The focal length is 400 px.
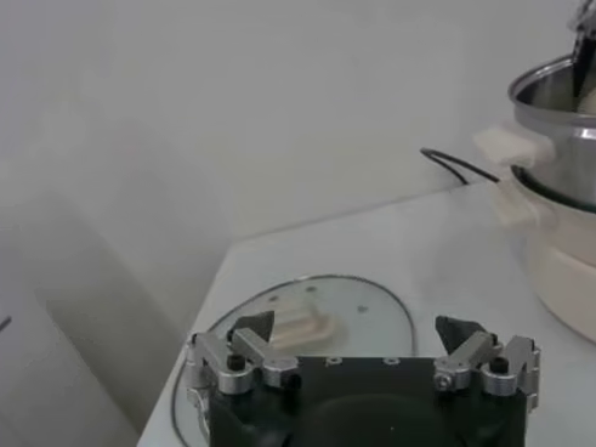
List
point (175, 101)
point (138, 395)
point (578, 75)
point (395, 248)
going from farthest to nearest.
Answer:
point (138, 395) → point (175, 101) → point (395, 248) → point (578, 75)

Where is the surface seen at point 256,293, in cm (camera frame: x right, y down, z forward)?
(-5.9, 10.2, 59.5)

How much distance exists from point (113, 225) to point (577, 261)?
2.496ft

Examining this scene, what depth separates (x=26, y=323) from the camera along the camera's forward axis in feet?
2.273

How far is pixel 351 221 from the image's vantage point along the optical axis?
2.329 ft

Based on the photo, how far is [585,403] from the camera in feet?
0.991

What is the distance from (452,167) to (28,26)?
2.330 feet

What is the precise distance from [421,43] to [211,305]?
0.506 metres

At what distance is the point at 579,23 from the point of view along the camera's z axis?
345 millimetres

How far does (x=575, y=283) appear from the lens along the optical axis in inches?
12.87

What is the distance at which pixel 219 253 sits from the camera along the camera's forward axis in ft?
2.643

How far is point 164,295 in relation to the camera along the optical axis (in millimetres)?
869

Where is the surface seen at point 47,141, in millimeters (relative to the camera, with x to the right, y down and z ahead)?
(-432, -142, 731)

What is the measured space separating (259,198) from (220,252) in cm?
14.4

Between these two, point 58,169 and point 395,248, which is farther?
point 58,169

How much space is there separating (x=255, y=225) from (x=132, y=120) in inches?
10.79

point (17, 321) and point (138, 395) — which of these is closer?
point (17, 321)

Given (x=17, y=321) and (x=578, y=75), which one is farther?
(x=17, y=321)

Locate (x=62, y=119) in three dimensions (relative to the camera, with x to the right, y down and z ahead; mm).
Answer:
(-396, -175, 710)

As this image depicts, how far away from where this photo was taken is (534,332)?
0.378 meters

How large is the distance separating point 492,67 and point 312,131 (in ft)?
0.993

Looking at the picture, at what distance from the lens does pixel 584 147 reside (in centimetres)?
26.0

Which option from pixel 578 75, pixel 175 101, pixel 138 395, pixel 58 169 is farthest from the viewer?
pixel 138 395
